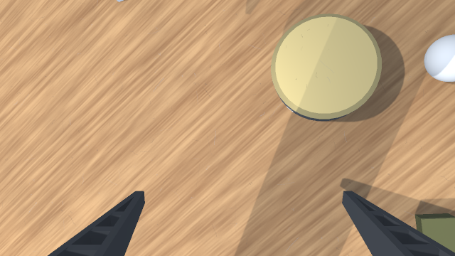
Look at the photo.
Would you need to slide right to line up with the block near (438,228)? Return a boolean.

true

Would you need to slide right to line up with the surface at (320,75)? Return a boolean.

true

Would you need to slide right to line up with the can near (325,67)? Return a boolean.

true

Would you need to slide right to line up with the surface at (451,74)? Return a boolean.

true

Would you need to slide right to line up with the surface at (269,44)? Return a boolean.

true

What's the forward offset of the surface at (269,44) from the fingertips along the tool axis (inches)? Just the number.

6.4

